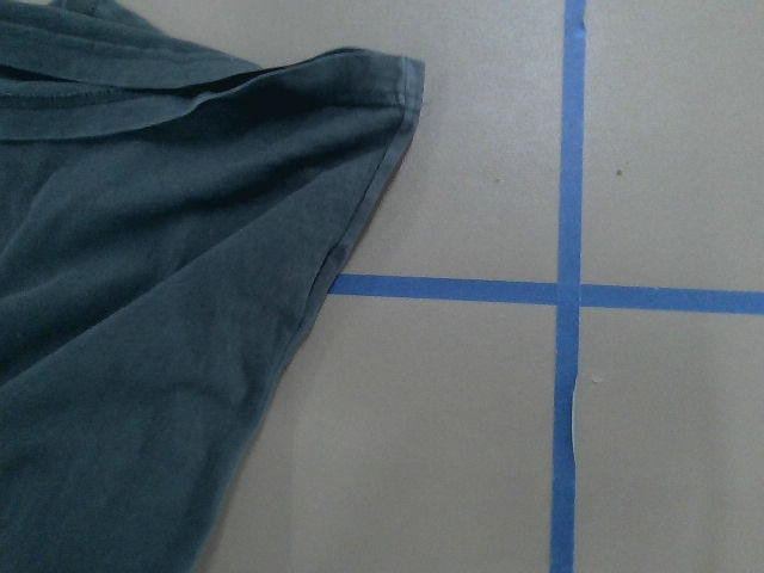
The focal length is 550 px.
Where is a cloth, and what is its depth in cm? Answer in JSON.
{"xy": [189, 188], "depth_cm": 26.3}
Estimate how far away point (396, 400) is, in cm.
24.9
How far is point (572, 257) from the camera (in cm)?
25.0
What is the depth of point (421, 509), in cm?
24.2
